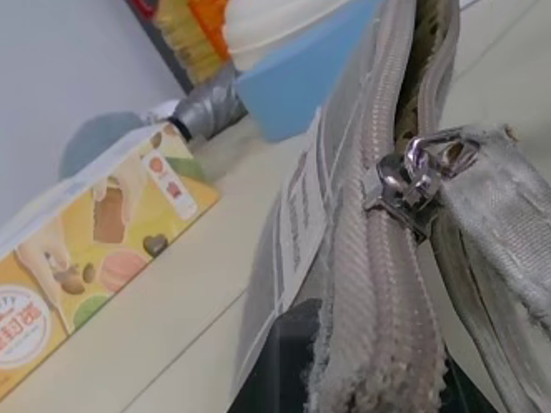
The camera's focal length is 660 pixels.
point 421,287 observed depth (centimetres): 7
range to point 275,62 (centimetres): 45
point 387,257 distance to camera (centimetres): 7
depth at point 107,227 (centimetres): 39
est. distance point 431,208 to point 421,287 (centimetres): 1
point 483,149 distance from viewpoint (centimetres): 7
